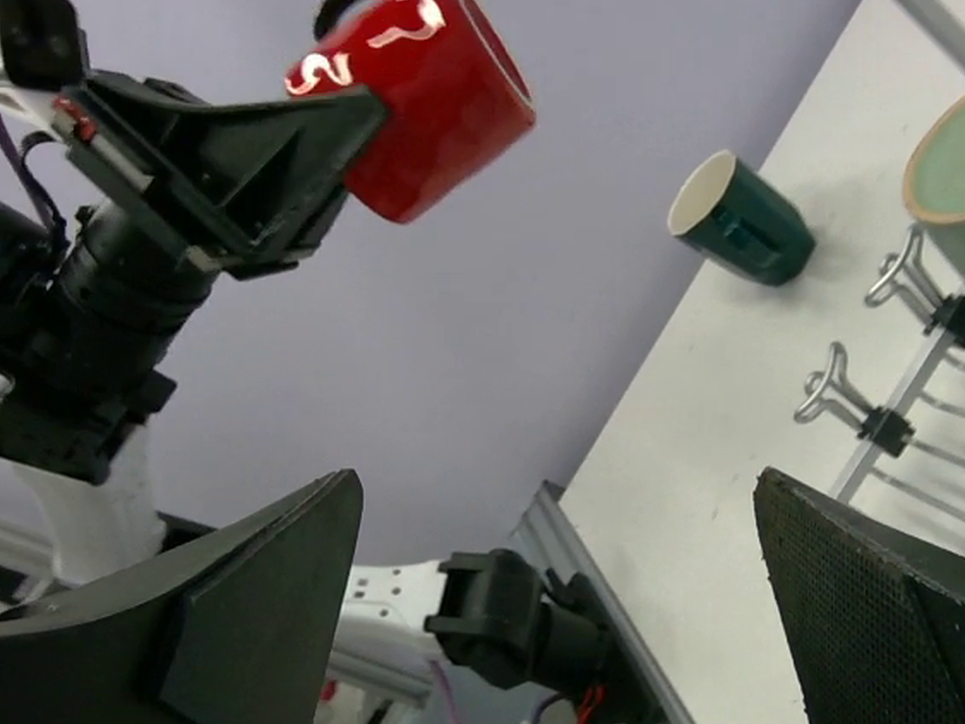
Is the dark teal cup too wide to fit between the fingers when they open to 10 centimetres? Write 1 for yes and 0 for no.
0
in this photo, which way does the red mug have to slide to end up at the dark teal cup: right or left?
right
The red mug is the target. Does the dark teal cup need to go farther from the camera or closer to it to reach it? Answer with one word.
closer
